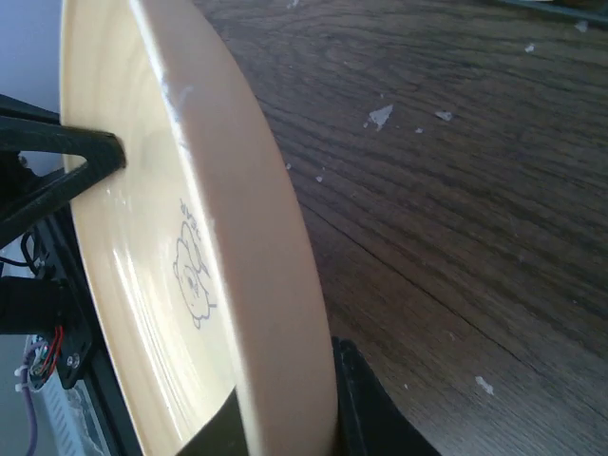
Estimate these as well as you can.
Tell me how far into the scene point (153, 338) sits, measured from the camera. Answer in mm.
Approx. 173 millimeters.

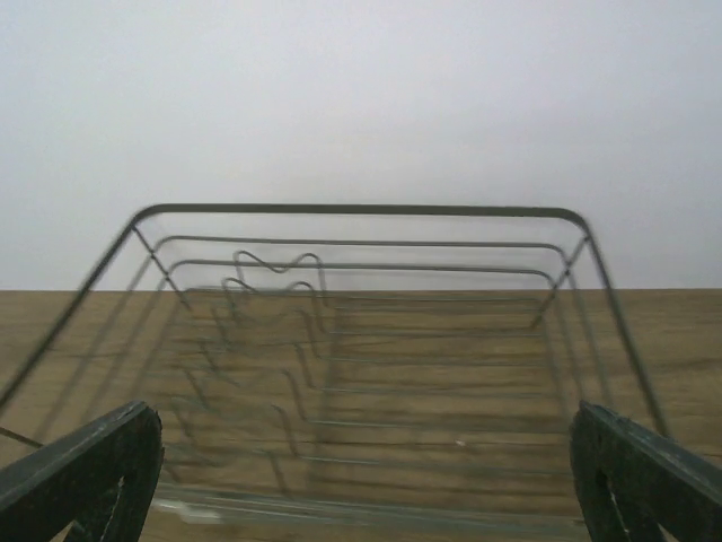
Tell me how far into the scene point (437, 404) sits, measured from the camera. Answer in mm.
Approx. 377 millimeters.

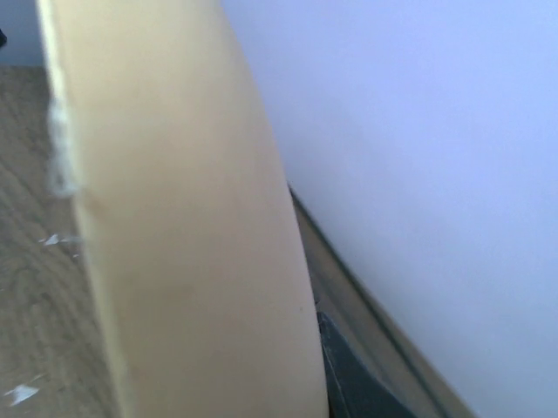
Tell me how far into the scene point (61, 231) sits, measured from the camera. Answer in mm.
Approx. 406 millimeters.

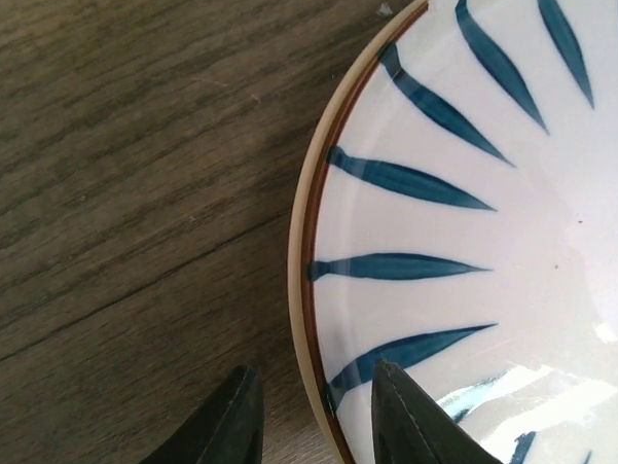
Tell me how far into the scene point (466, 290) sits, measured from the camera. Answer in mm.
Approx. 112 millimeters.

